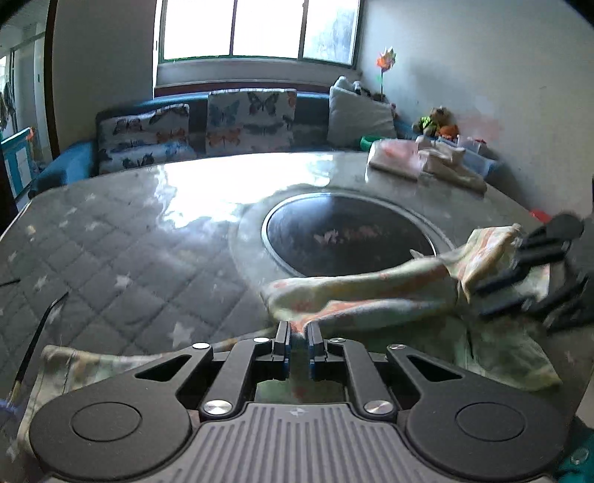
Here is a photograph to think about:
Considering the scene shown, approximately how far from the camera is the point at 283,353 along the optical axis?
10.4cm

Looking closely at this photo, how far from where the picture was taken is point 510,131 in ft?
4.191

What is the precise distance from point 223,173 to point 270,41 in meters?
2.515

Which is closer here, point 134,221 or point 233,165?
point 134,221

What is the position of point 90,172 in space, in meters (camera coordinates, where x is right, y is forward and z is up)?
(-1.152, 1.144, 0.488)

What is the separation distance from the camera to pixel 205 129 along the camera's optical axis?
156.6cm

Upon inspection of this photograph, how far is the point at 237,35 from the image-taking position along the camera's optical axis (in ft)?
6.212

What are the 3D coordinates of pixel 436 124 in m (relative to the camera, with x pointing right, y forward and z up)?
(1.071, 1.774, 1.066)

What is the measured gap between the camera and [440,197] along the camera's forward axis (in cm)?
50.5

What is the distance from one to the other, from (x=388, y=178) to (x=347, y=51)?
9.191 ft

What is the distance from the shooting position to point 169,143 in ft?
4.640

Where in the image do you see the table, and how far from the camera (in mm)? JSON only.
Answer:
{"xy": [130, 230], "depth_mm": 313}

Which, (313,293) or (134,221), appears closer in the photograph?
(313,293)

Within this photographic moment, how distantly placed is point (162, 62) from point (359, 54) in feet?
6.644

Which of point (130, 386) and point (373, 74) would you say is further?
point (373, 74)

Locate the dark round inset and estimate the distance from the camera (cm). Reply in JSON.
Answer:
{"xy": [345, 233], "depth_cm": 35.1}

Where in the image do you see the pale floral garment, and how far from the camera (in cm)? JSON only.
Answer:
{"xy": [356, 293], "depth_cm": 20.4}

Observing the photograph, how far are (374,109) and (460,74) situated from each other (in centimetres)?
78.7

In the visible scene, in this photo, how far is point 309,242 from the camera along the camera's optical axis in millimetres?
329

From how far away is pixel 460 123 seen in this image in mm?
1630
